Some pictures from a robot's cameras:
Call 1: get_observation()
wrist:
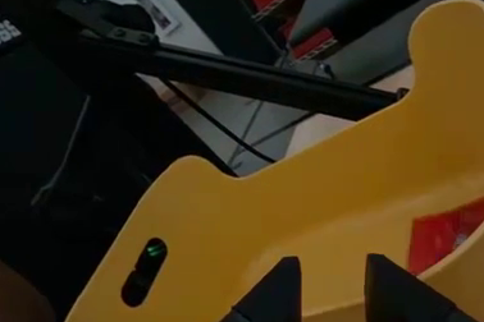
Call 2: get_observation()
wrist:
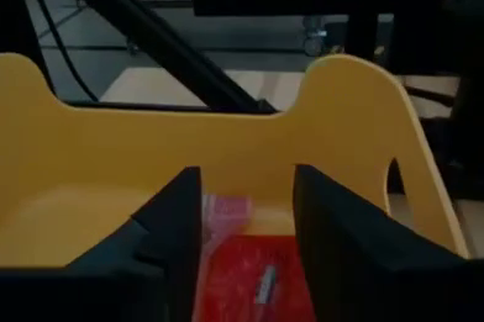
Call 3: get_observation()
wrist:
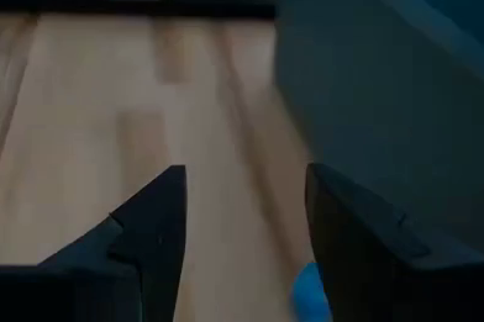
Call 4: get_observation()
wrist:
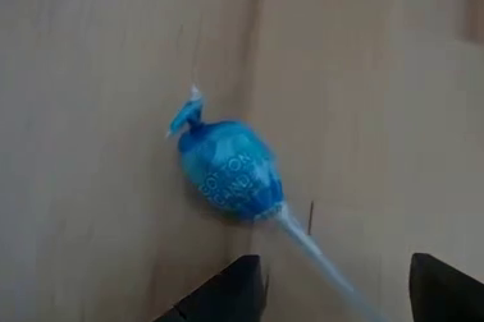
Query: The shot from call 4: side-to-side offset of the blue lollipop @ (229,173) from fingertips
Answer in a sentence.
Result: Relative to the jaws, the side-to-side position of the blue lollipop @ (229,173) is 23 mm left.
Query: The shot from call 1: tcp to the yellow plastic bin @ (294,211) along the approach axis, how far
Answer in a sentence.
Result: Along the gripper's pointing direction, the yellow plastic bin @ (294,211) lies ahead of the fingertips by 226 mm.
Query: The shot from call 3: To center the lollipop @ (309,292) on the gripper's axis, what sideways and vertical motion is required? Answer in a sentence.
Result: Along its own axes, the gripper should go toward the lollipop @ (309,292) by 36 mm right and 74 mm down.
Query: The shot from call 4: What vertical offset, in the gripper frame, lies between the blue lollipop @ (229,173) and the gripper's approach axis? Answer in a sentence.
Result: In the gripper's frame, the blue lollipop @ (229,173)'s up/down displacement from the approach line is 28 mm up.
